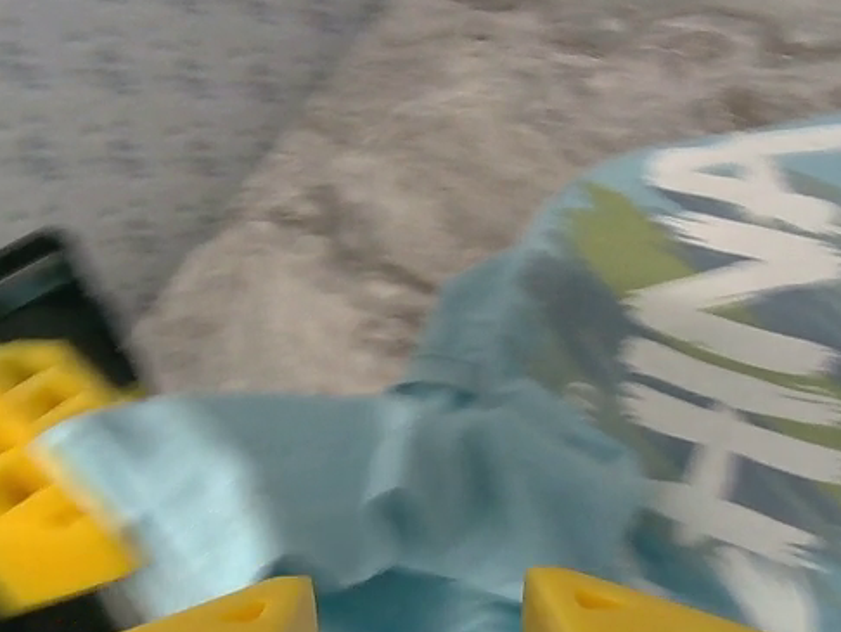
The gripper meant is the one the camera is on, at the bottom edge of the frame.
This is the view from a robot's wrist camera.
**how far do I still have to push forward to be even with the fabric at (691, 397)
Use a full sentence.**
Along where the gripper points, the separation between its tips and the fabric at (691, 397) is 9.4 inches.

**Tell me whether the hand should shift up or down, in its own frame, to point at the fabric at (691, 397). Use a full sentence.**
To aim directly at the fabric at (691, 397), the end effector must shift, in its own frame, down.

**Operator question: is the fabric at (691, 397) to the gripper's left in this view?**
Nope.

